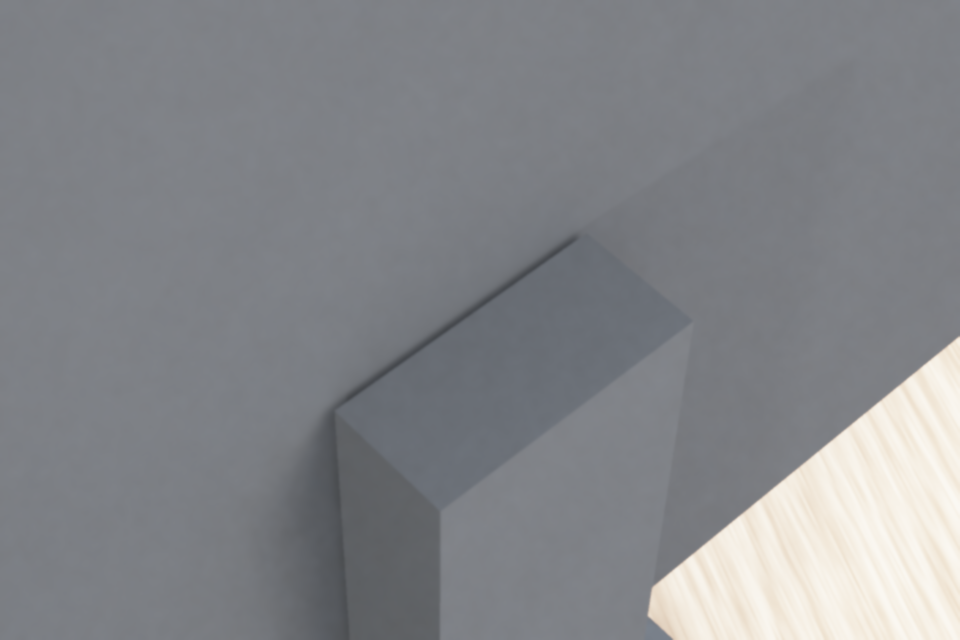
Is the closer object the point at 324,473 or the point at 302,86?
the point at 302,86

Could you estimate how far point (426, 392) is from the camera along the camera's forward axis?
335 mm

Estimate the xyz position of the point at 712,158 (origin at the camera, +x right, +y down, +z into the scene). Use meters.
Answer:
(0.041, -0.029, 0.376)

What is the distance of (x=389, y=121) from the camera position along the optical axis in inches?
11.65

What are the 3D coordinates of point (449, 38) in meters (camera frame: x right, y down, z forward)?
(-0.004, -0.039, 0.294)

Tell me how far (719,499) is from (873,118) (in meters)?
0.112

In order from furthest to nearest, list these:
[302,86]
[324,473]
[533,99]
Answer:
[324,473] → [533,99] → [302,86]

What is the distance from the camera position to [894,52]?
0.403 m

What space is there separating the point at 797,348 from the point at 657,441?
0.351ft

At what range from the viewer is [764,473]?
1.642 ft

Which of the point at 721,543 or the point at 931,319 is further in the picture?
the point at 721,543

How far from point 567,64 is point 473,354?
5.0 cm

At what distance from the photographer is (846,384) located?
502mm

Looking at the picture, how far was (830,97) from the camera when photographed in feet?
1.295

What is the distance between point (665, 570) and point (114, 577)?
201 millimetres

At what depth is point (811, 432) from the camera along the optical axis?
0.506 metres

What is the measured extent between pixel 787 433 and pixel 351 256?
20.8cm

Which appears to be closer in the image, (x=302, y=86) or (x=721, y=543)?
(x=302, y=86)

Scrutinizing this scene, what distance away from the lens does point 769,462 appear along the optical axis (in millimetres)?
498

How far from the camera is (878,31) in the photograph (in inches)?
15.42

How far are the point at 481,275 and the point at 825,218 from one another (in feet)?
0.369

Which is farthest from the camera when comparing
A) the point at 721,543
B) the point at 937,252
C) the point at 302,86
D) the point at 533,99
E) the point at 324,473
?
the point at 721,543

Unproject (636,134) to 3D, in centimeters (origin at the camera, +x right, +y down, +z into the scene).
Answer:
(2.6, -3.1, 35.0)
